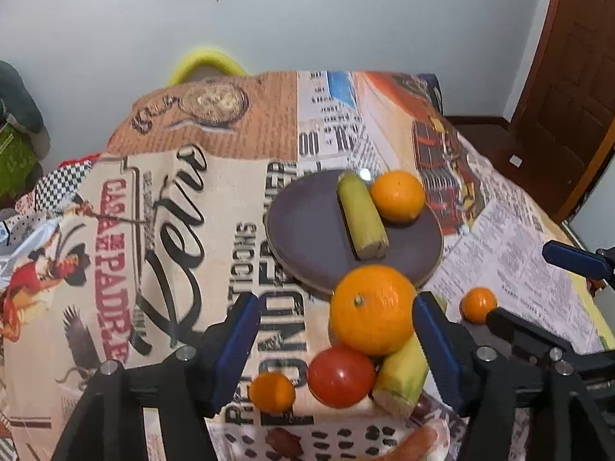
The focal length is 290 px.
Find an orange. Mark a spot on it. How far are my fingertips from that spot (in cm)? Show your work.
Where the fingertips would meet: pixel (337, 297), depth ≈ 13.1 cm
Orange: pixel (397, 195), depth ≈ 30.6 cm
Forward = object depth − fingertip depth = 30.6 − 13.1 = 17.5 cm
Right of the fingertips ≈ 6.6 cm
Down from the fingertips ≈ -6.5 cm
Distance = √(forward² + right² + down²) = √(17.5² + 6.6² + (-6.5)²) = 19.8 cm
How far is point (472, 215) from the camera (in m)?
0.349
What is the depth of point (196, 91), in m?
0.435
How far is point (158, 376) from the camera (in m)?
0.060
